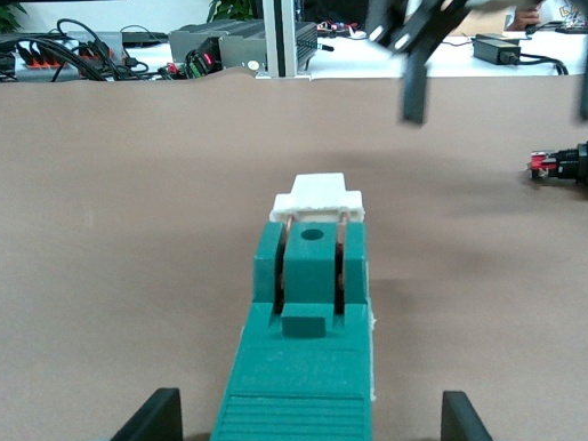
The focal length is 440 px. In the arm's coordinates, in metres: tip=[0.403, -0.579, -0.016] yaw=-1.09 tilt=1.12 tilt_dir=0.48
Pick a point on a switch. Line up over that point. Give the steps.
Switch: at (307, 358)
Going straight down, the gripper lands at: (311, 415)
Offset right in the picture ≈ 0.000 m
Offset up in the picture ≈ -0.010 m (as if seen from straight overhead; perspective puts the point's pixel above the landing spot)
Picture right, in the arm's axes = (cos(yaw), sin(yaw)) = (cos(-1.09), sin(-1.09)) = (0.462, -0.887)
Picture up, in the arm's axes = (-sin(yaw), cos(yaw)) = (0.887, 0.462)
Move = offset right · picture right + offset up · picture up = 0.000 · (0.462, -0.887) + (-0.010) · (0.887, 0.462) = (-0.009, -0.005) m
Goal = tip + move = (0.403, -0.579) + (-0.009, -0.005) = (0.394, -0.584) m
Distance to move = √((-0.009)² + (-0.005)²) = 0.010 m
Already lined up (within 0.02 m)? 0.010 < 0.02, so yes
